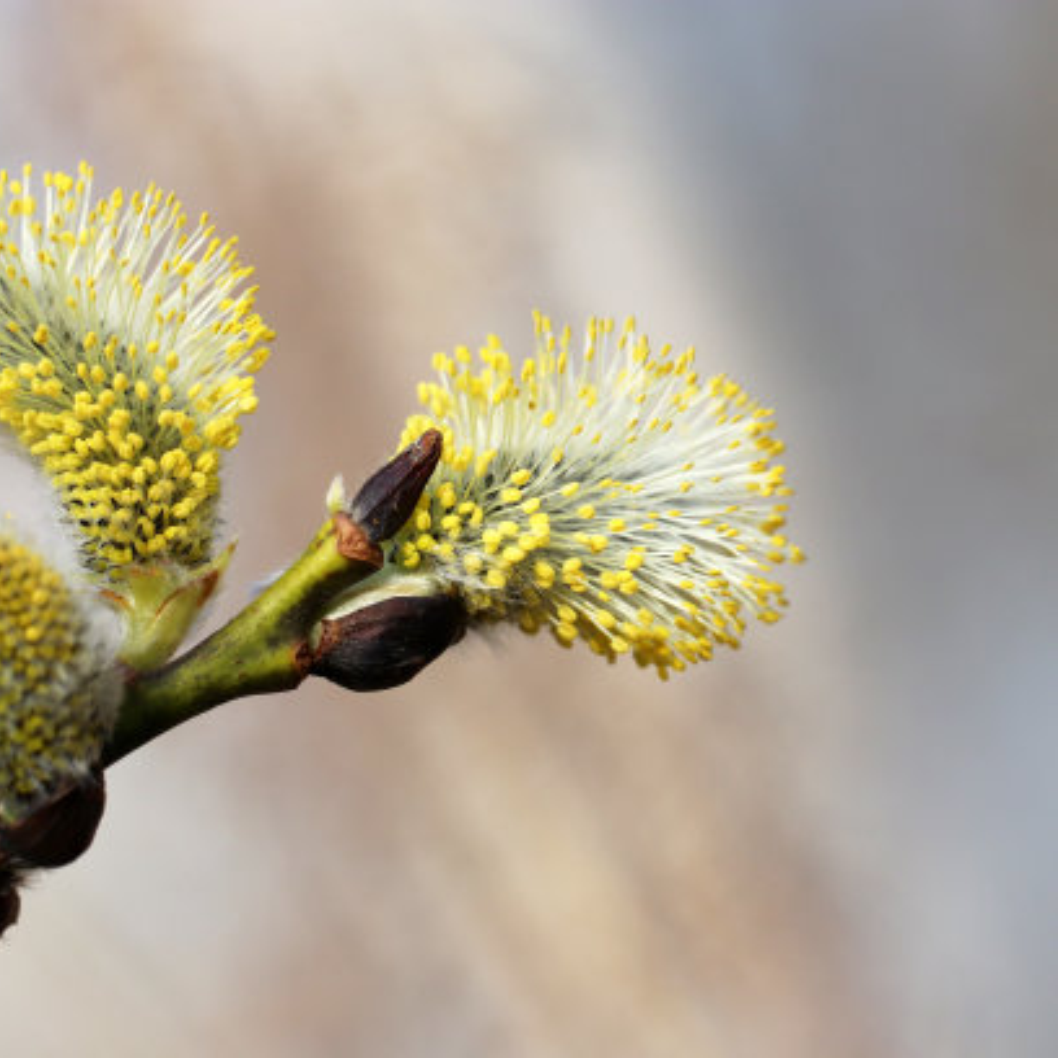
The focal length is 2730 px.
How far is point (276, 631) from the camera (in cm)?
17.6
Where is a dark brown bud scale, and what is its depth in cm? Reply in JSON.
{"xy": [387, 641], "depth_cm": 17.5}
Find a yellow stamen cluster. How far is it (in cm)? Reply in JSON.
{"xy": [97, 353], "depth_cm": 18.4}
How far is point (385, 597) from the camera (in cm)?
17.7
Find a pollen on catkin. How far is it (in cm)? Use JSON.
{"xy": [600, 496], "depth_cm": 18.2}
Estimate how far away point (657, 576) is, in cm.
18.2
